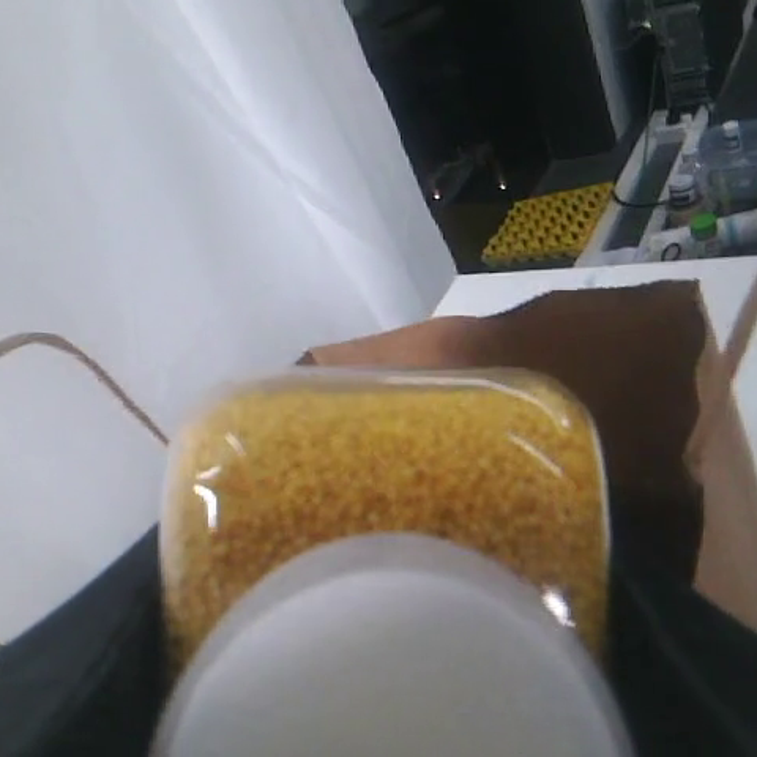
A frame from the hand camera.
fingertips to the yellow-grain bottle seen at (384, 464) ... 3.7 centimeters
